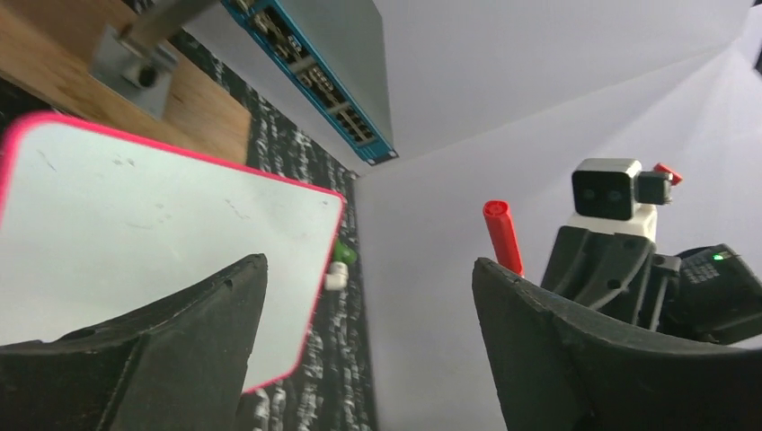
In this picture, the small red cap at 660,168 is left of the gripper or right?
Answer:
Right.
How far should you strafe to line up with the red-capped marker at 499,219?
Answer:
Right: 6.0 cm.
